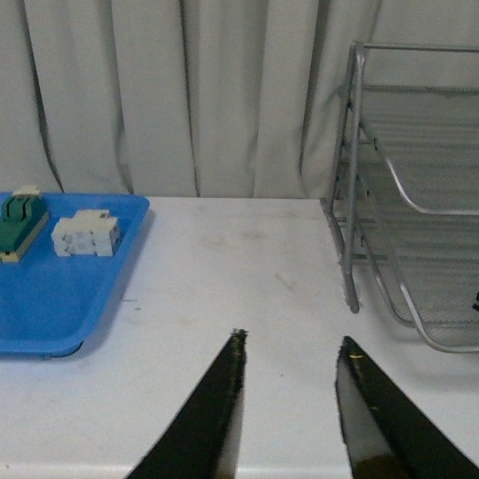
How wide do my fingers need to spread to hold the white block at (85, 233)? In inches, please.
3.3in

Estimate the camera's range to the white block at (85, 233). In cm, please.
57.9cm

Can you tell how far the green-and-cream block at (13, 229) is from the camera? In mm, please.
594mm

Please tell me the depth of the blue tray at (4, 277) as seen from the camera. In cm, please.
55.0cm

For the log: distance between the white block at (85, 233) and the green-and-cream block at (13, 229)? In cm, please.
10.1cm

